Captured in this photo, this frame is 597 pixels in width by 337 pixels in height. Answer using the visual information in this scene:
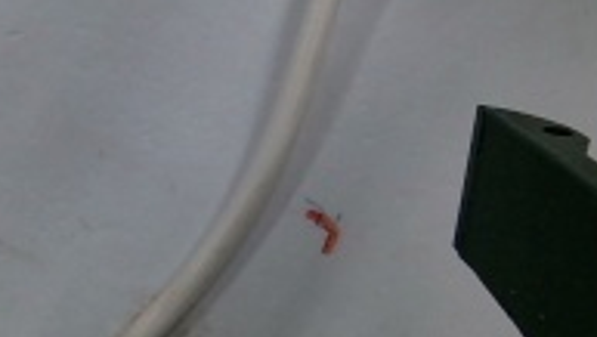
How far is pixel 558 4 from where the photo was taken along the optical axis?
0.585 ft

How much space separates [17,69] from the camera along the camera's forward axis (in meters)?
0.161

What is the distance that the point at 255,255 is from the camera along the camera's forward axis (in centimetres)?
16.8

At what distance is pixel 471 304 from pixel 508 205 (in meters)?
0.074

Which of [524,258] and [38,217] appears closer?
[524,258]

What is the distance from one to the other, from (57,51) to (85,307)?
0.065 meters

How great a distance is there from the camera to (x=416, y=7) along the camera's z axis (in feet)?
0.571

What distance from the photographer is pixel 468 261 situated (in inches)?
4.85

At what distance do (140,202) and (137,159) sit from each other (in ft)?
0.036

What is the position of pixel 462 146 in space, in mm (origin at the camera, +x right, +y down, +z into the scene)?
(39, -6, 175)

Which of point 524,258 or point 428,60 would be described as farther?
point 428,60

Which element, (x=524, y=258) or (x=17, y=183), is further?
(x=17, y=183)

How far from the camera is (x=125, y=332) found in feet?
0.529

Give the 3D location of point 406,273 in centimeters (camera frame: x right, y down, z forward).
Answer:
(2.5, 2.5, 17.2)

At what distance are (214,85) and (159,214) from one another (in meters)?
0.035

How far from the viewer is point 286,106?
0.164 meters

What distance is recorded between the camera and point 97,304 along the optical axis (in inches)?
6.39

